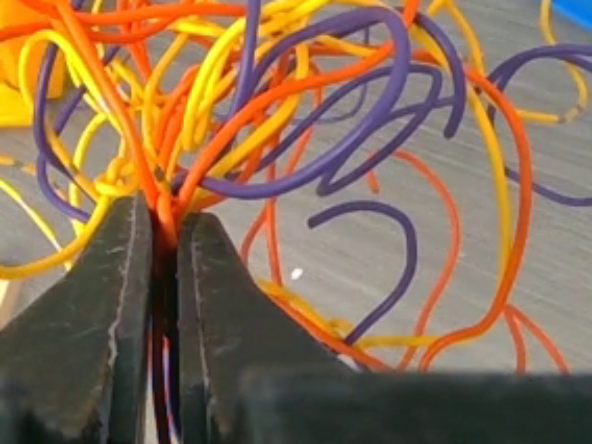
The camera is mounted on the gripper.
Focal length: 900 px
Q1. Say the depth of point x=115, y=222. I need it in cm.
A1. Around 12.7 centimetres.

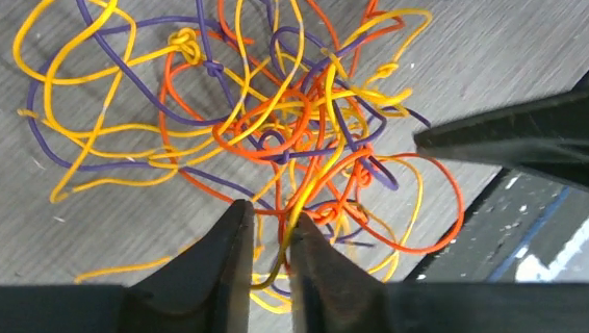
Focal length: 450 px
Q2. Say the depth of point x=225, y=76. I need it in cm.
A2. Around 18.2 centimetres.

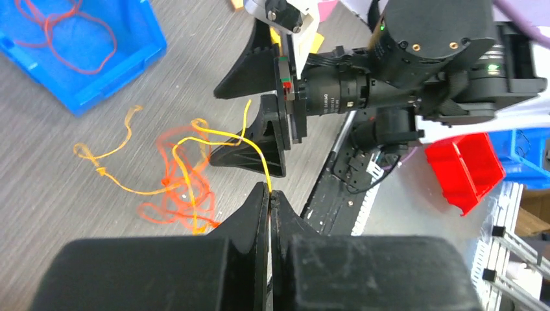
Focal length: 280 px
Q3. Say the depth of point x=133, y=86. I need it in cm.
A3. Around 42.0 centimetres.

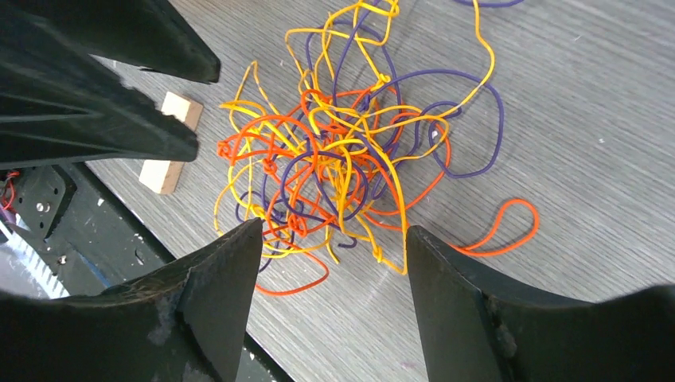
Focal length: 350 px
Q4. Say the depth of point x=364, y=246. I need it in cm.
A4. Around 21.9 centimetres.

